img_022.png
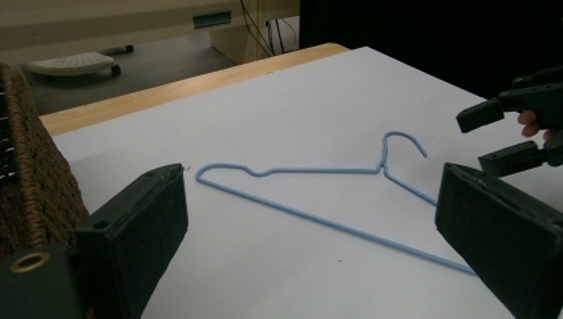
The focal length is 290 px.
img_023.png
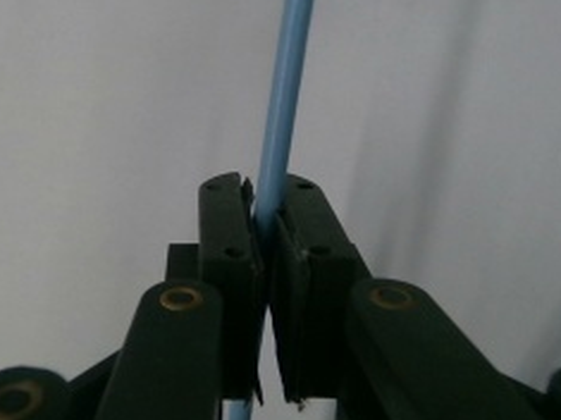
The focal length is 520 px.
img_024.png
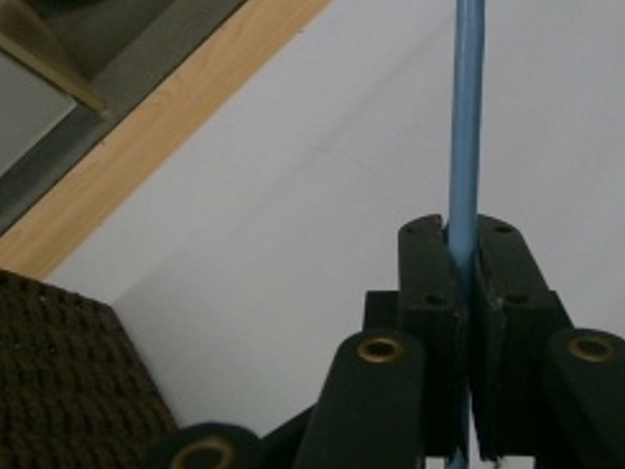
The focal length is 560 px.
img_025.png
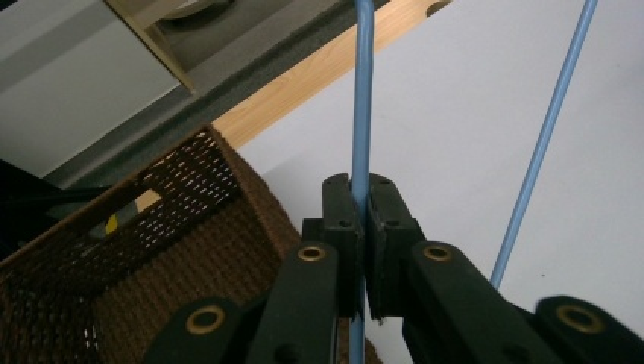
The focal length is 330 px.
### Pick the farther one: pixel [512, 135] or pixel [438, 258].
Pixel [512, 135].

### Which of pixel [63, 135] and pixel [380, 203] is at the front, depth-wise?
Pixel [380, 203].

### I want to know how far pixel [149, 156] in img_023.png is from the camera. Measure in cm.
17.6 cm.

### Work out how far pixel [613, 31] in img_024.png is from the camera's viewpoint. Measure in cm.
28.8 cm.

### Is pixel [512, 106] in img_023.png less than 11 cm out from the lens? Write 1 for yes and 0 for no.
0

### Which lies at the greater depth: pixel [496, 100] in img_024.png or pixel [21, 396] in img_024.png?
Pixel [496, 100] in img_024.png.

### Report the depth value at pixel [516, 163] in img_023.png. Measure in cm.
13.6 cm.

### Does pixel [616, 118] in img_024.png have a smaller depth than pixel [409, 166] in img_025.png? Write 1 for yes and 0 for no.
1

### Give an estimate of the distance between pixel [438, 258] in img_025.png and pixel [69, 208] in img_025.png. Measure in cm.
164.4 cm.

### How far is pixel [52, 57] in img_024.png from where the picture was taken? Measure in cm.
144.3 cm.

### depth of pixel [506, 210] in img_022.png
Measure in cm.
6.8 cm.

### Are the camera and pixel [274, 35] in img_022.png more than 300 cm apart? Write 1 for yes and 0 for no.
0

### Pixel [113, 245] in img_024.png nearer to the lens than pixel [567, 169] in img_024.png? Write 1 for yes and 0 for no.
0

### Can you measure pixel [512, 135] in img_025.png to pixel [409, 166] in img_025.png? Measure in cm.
11.5 cm.

